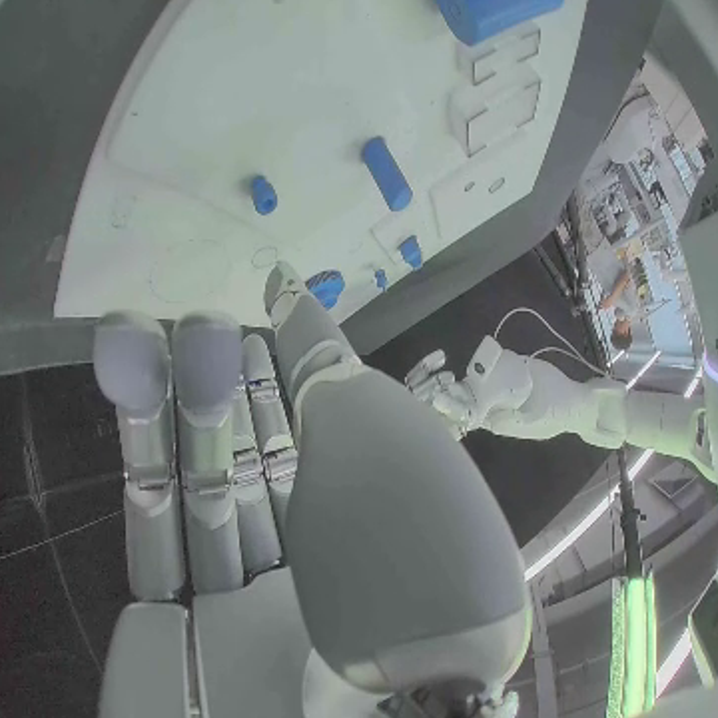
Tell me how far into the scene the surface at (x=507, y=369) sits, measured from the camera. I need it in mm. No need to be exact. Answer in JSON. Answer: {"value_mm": 400}
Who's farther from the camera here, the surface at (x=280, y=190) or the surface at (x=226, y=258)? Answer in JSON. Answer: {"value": "surface at (x=226, y=258)"}
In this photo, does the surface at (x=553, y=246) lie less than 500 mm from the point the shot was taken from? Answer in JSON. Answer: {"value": false}
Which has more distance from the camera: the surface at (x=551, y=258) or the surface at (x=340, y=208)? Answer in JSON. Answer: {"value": "surface at (x=551, y=258)"}
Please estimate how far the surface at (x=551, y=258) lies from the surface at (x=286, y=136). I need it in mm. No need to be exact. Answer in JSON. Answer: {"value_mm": 898}
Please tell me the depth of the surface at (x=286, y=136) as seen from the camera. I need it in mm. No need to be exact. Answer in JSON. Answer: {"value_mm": 132}
